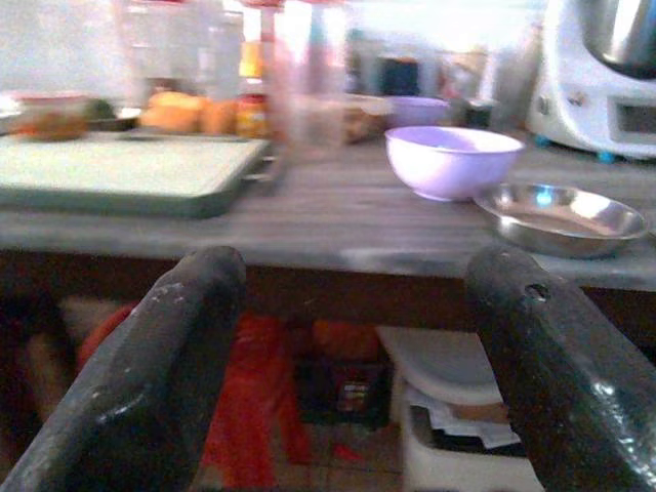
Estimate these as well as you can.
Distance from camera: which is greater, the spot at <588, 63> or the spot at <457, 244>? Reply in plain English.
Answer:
The spot at <588, 63> is further.
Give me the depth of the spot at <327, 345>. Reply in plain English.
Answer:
Around 920 mm.
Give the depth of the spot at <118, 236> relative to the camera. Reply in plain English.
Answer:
355 mm.
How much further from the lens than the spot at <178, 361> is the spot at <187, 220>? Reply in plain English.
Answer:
It's 318 mm farther away.
